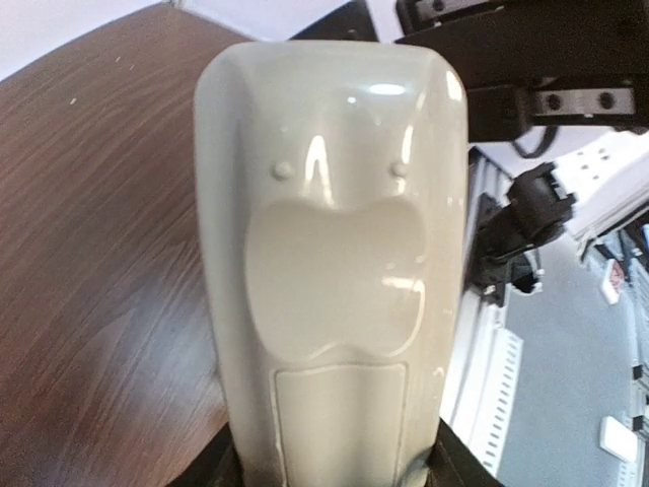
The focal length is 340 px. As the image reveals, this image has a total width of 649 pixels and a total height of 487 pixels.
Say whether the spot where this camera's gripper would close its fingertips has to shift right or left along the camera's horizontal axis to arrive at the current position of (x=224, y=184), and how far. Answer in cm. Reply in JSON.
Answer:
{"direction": "left", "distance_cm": 1.9}

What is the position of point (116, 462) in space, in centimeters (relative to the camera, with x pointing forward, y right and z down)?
(19.6, -17.0, 16.3)

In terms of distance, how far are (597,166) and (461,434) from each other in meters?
0.338

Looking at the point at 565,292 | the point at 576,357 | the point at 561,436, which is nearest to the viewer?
the point at 561,436

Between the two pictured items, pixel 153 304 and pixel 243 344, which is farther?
pixel 153 304

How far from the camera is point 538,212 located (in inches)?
13.54

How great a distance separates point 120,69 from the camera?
38.2 centimetres

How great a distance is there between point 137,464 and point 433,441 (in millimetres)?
253

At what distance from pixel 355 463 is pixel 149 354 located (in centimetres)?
24.7

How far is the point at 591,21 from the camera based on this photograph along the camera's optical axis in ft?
0.213

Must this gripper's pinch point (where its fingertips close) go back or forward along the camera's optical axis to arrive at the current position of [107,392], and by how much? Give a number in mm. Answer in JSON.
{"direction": "forward", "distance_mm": 126}

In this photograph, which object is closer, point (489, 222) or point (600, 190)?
point (489, 222)

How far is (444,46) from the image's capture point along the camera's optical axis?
0.100 metres

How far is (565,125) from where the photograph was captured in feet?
0.318

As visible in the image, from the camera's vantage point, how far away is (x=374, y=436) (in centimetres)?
6.1

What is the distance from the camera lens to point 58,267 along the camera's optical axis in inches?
9.64

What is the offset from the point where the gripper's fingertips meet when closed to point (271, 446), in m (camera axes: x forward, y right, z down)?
(-0.032, -0.014, -0.014)

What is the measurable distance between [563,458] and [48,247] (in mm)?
655

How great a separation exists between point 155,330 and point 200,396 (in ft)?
0.221

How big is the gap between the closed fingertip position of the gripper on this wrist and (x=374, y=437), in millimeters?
37

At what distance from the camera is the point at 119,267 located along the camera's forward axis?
27.0 cm

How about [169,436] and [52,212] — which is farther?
[52,212]

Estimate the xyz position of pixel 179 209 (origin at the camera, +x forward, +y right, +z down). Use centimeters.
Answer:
(32.0, -15.5, -4.5)

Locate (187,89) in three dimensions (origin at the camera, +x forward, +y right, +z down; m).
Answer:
(0.405, -0.201, -0.226)

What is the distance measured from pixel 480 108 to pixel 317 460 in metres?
0.114

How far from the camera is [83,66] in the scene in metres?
0.360

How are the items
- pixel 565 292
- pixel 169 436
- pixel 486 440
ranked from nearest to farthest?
pixel 169 436 → pixel 486 440 → pixel 565 292
